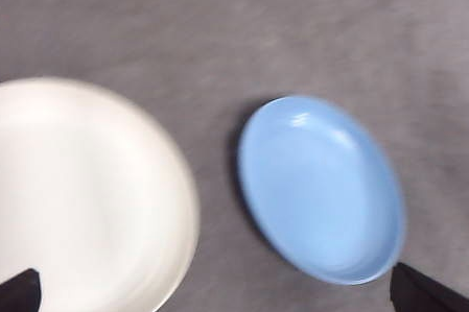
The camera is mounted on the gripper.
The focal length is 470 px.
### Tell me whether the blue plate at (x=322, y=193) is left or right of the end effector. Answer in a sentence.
The lateral correction needed for the blue plate at (x=322, y=193) is to the right.

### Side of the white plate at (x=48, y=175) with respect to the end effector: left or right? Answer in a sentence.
To grasp the white plate at (x=48, y=175), the jaws have to slide left.

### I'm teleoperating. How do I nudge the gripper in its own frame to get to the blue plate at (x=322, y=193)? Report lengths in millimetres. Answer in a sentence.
Move the gripper 107 mm right, 129 mm down and 346 mm forward.

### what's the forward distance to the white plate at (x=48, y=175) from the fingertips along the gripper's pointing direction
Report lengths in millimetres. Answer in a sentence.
The forward distance from the fingertips along the approach axis to the white plate at (x=48, y=175) is 238 mm.

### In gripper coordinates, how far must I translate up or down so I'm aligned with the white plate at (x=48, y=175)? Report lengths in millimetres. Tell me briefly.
Go 66 mm down.

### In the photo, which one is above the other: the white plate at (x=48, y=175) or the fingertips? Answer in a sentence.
The white plate at (x=48, y=175) appears above the fingertips in the photo.

